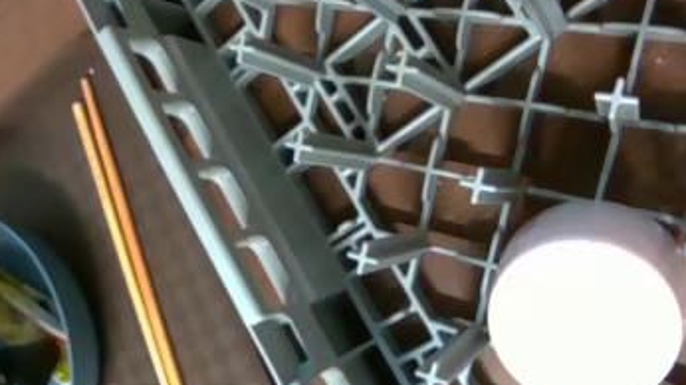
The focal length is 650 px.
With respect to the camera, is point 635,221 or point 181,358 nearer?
point 635,221

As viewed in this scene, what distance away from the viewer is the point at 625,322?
208 mm

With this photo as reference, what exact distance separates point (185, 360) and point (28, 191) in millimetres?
180

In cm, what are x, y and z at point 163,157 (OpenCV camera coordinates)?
(-8.2, -1.6, 28.6)

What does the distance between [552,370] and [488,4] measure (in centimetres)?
18.0

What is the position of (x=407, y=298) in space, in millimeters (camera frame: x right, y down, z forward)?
(33, 56, 341)

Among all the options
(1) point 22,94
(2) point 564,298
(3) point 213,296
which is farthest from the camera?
(1) point 22,94

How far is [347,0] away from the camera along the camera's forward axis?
33.8cm

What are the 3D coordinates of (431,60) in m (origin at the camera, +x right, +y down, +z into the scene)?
(0.042, -0.065, 0.330)

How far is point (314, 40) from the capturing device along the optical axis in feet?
1.177

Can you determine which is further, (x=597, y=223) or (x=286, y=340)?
(x=286, y=340)

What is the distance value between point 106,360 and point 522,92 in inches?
12.45

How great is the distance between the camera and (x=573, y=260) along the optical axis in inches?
8.39

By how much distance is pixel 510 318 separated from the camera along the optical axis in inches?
8.73

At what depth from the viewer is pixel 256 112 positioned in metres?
0.368

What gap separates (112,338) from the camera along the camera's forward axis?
16.71 inches

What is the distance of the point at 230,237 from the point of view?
0.927ft

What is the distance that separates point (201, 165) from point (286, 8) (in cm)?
11.8

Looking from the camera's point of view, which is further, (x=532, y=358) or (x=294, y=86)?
(x=294, y=86)

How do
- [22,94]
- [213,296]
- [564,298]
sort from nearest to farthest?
[564,298]
[213,296]
[22,94]

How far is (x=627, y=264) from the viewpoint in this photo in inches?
8.16

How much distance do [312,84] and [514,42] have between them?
0.102 meters

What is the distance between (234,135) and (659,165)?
0.201 meters
